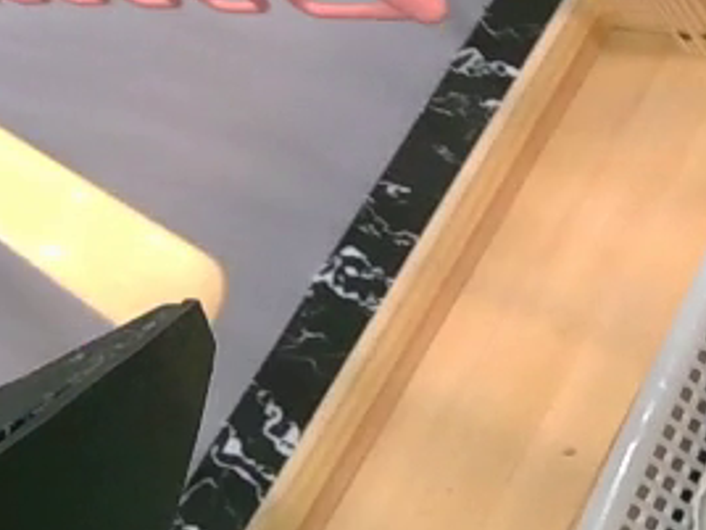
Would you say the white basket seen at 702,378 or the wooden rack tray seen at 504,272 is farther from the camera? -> The wooden rack tray
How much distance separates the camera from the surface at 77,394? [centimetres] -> 11 centimetres
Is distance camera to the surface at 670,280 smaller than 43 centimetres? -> Nope
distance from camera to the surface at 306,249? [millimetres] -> 857 millimetres
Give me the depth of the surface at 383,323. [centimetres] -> 72 centimetres
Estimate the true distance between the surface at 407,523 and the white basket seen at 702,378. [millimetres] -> 247 millimetres
